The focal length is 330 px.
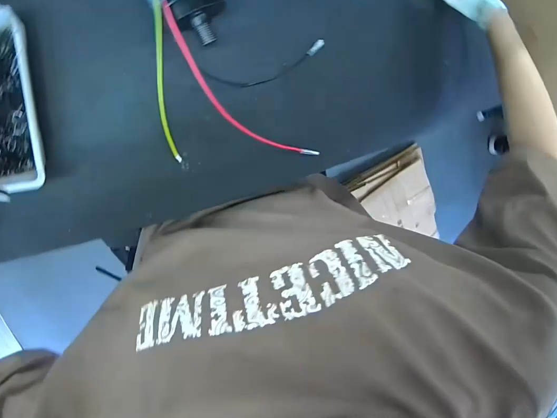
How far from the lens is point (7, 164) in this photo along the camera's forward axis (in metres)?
0.270

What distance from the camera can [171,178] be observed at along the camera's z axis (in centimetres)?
35.2

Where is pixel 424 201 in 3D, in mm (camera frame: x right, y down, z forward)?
(625, -15, 1276)

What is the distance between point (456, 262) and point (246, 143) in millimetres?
256

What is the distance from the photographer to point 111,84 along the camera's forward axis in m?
0.293

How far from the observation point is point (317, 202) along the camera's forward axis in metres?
0.401

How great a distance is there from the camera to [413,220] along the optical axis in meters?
1.294

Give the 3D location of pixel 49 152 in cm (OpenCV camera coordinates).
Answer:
(-25.4, -5.9, 29.4)

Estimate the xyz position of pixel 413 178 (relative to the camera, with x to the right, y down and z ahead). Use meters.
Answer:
(0.561, -0.107, 1.250)

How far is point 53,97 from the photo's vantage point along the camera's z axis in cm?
27.5

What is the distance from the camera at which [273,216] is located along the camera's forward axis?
0.382 m

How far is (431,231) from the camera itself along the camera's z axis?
1.340 meters

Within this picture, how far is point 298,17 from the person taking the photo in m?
0.348
